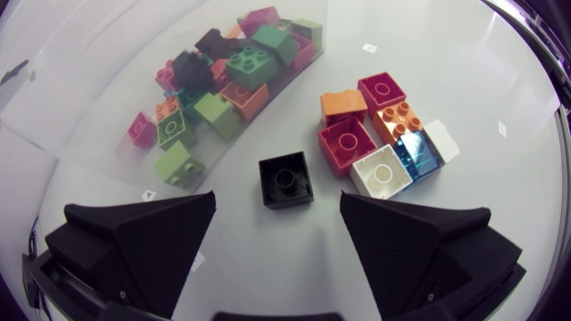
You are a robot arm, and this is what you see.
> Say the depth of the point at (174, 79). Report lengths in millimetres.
The camera is 93 mm from the point at (174, 79).
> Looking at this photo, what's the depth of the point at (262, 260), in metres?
0.13 m, roughly.
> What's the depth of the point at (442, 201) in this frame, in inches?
Close to 5 in.
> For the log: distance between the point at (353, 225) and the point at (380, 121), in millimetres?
Looks like 88 mm.
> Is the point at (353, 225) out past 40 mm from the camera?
yes
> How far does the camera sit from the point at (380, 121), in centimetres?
That's 14 cm.
